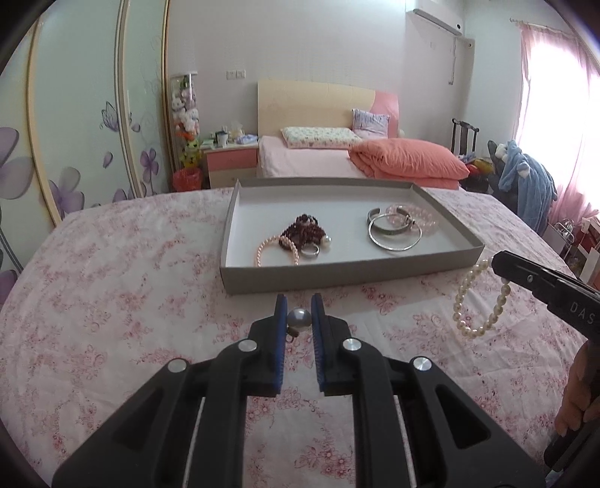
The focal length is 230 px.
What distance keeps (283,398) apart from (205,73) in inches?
91.74

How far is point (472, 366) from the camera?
0.469 ft

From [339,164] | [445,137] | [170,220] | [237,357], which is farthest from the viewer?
[445,137]

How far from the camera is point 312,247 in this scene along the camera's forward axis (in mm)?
270

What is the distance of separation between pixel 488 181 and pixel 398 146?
1.385 metres

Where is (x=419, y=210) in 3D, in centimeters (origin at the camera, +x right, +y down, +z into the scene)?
(20.3, -5.8, 34.7)

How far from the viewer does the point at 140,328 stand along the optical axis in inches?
6.49

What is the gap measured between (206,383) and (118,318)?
0.189 metres

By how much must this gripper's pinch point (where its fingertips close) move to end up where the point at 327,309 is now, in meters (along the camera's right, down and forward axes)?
(0.026, 0.024, 0.071)

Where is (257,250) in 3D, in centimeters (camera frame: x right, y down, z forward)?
(-4.6, 0.7, 25.4)

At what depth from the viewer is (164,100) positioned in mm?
1516

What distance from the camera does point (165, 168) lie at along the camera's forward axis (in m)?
1.754

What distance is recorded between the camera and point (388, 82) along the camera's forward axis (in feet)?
6.142

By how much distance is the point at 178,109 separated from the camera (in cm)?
151.2

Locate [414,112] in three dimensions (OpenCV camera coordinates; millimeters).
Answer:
(1354, -1551, 2117)

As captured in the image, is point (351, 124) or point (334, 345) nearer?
point (334, 345)

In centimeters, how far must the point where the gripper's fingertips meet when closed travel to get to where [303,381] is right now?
6.7

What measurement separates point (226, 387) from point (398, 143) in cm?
147.9

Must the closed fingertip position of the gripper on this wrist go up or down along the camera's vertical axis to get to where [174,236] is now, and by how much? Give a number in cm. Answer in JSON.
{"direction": "up", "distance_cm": 4.6}

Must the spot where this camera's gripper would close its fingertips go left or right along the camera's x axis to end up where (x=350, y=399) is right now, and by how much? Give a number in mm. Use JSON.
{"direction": "right", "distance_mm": 37}

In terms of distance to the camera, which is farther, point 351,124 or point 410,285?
point 351,124

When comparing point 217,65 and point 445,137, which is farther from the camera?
point 445,137

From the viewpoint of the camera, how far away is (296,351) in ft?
0.550

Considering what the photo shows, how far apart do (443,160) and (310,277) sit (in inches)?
54.63

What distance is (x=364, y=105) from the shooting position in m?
1.947

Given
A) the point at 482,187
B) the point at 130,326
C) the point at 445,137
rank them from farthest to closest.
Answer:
the point at 445,137 > the point at 482,187 > the point at 130,326

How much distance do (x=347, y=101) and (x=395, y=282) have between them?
2240mm
